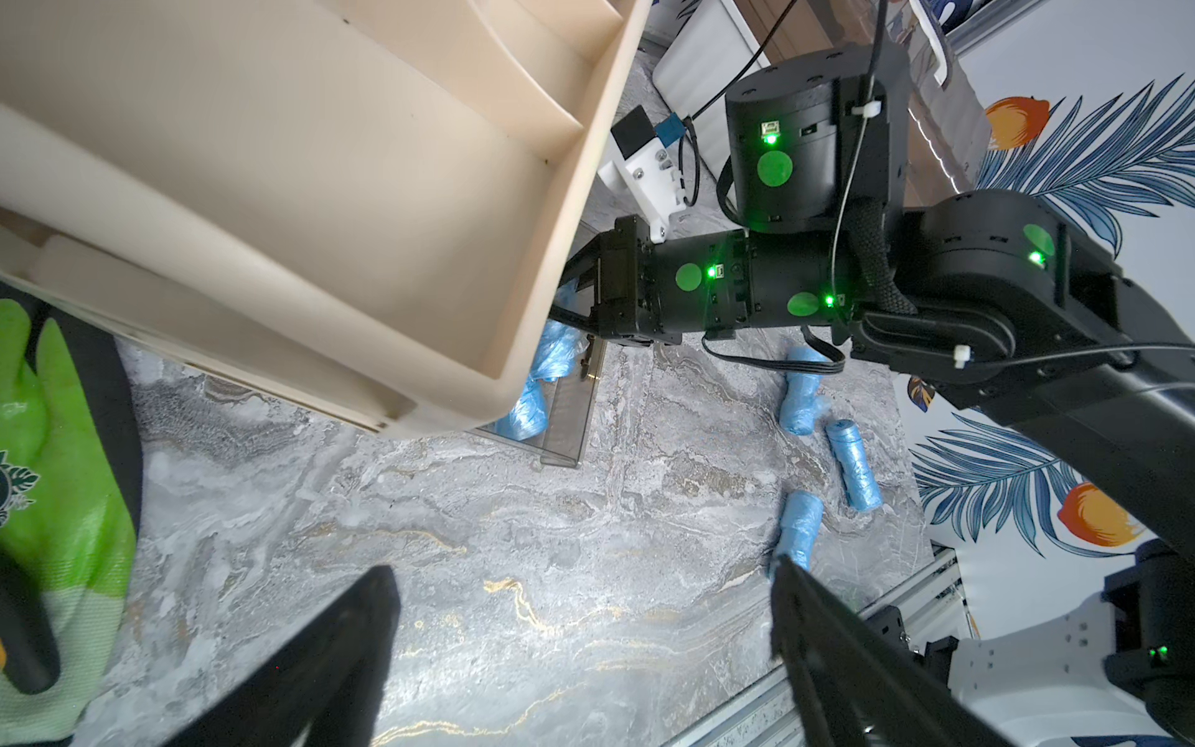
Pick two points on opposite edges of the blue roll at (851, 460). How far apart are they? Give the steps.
True size ≈ 12.2 cm
Opposite edges: (838, 420), (869, 511)
Size in the image = √((869 − 838)² + (511 − 420)²) = 96 px
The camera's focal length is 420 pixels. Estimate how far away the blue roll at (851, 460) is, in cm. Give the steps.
Depth = focal length × true size / size in the image = 420 × 12.2 / 96 = 53.4 cm
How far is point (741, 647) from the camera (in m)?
0.44
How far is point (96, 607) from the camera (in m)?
0.23
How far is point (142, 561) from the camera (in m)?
0.24
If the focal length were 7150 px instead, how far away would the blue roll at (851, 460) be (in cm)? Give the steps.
Depth = focal length × true size / size in the image = 7150 × 12.2 / 96 = 908.6 cm
